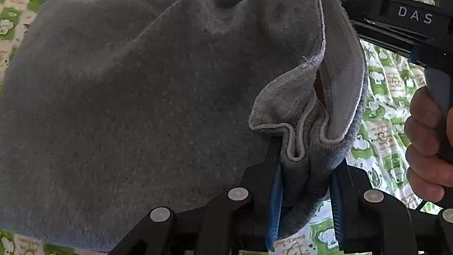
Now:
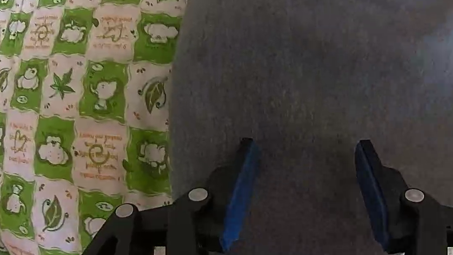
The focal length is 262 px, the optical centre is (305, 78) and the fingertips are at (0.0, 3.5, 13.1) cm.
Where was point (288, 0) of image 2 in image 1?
[56, 57]
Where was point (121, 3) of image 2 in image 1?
[3, 39]
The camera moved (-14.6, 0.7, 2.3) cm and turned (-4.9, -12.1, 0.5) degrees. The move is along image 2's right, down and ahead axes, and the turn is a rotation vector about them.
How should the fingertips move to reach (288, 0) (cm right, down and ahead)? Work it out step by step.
Same point in image 1: (56, 57)
Lens distortion: too large to triangulate
Estimated depth ≈ 14.0 cm
Right of the camera = (x − centre x) × depth / focal length = (288 − 305) × 14.0 / 262 = -0.9 cm
Down from the camera = (y − centre y) × depth / focal length = (0 − 78) × 14.0 / 262 = -4.2 cm
Offset = (right, down, depth) − fingertips = (-0.9, -4.2, 14.0) − (0.0, 3.5, 13.1) = (-0.9, -7.7, 0.9) cm
Between the fingers? no
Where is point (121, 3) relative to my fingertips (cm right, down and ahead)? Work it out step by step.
Same point in image 1: (3, 39)
Lens distortion: too large to triangulate
Estimated depth ≈ 16.4 cm
Right of the camera ≈ -14.7 cm
Down from the camera ≈ -6.0 cm
Offset = (right, down, depth) − fingertips = (-14.7, -6.0, 16.4) − (0.0, 3.5, 13.1) = (-14.7, -9.5, 3.3) cm
Between the fingers? no
